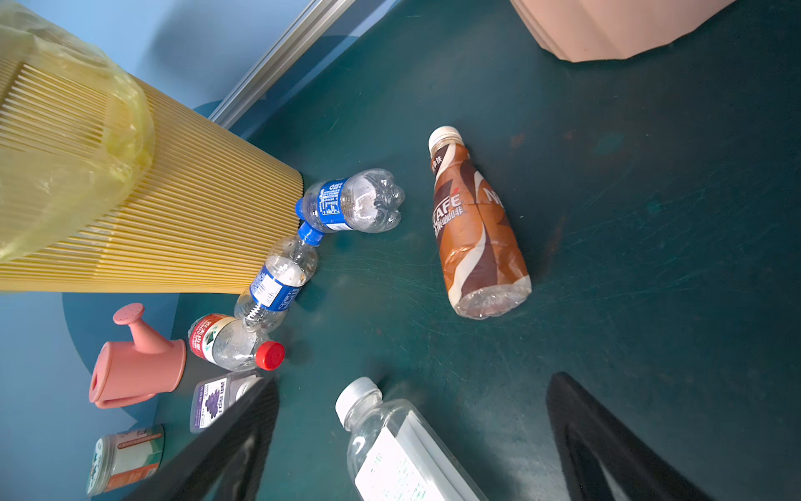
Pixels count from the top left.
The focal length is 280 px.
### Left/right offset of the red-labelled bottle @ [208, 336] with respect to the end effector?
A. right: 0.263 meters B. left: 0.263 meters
B

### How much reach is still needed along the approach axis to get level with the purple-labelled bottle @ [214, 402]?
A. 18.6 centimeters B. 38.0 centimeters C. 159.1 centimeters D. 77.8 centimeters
A

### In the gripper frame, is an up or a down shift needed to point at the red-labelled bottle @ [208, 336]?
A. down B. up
A

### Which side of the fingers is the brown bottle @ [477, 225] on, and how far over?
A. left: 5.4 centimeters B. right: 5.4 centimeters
B

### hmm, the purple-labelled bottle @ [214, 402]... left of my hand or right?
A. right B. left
B

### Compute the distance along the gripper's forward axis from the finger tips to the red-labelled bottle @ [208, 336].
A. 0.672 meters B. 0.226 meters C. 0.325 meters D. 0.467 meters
B

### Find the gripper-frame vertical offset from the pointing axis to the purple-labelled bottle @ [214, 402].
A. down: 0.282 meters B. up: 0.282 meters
A

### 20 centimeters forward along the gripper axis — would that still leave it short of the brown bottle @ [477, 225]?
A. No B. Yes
A

